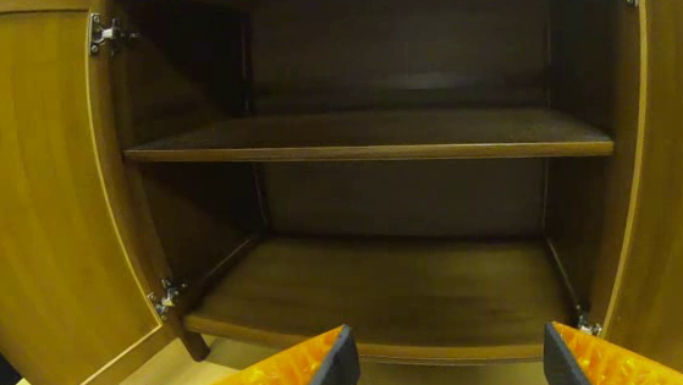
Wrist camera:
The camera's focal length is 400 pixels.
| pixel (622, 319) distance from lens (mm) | 284 |
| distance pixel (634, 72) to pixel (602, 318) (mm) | 278 |
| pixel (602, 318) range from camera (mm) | 315 |
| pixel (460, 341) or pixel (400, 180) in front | pixel (460, 341) |
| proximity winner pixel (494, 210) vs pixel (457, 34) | pixel (457, 34) |
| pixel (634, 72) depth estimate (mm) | 231 |
